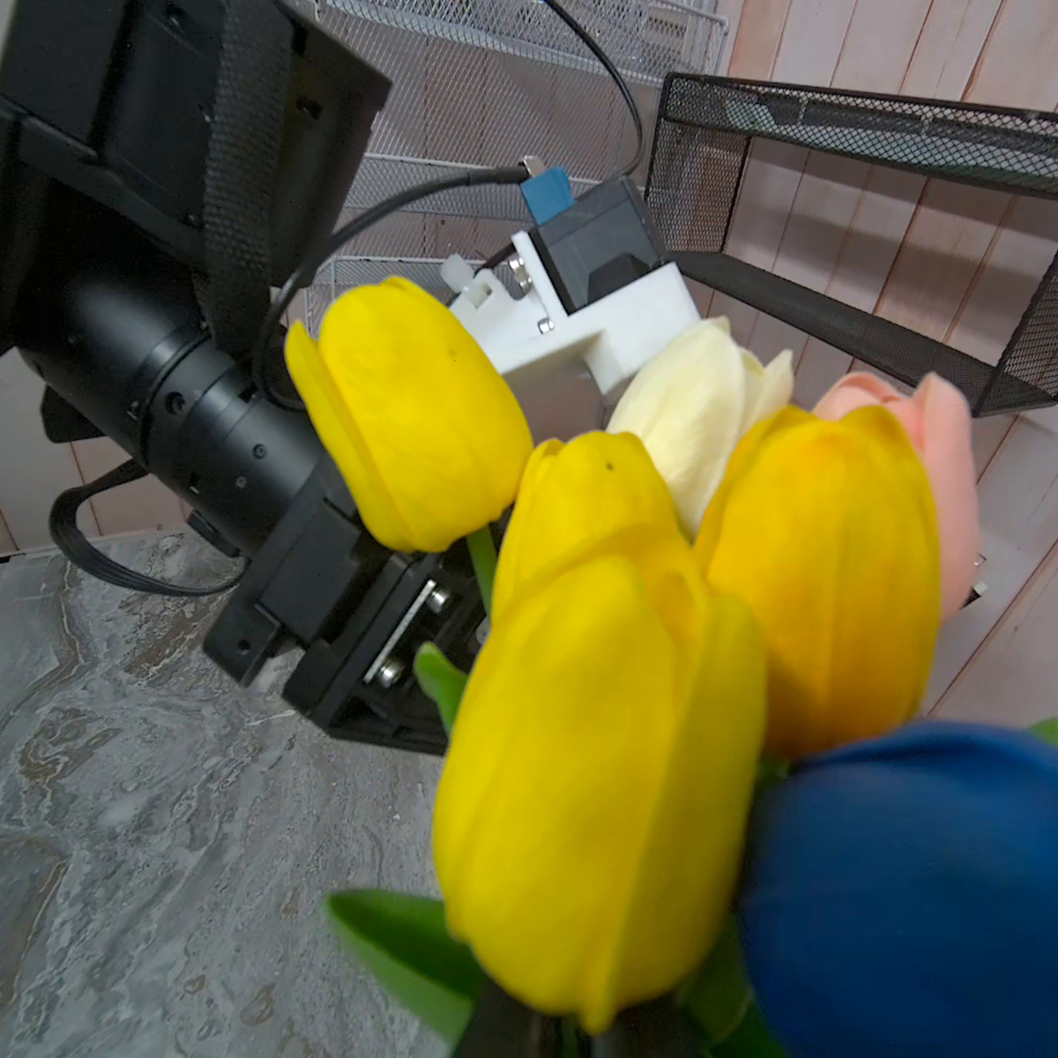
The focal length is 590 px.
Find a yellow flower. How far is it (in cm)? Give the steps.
Pixel: (415, 413)
Edge pixels: (331, 454), (494, 370)
Size in pixels = sqrt((494 - 331)^2 + (454 - 370)^2) = 183 px
Physical size: about 3.2 cm
Distance = focal length * physical size / size in pixels = 590 * 3.2 / 183 = 10.3 cm
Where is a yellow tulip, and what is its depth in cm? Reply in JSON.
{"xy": [592, 487], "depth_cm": 8.6}
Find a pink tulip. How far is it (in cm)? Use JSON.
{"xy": [933, 413], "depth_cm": 9.5}
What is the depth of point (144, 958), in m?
0.29
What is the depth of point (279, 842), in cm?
34.3
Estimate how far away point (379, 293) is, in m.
0.10
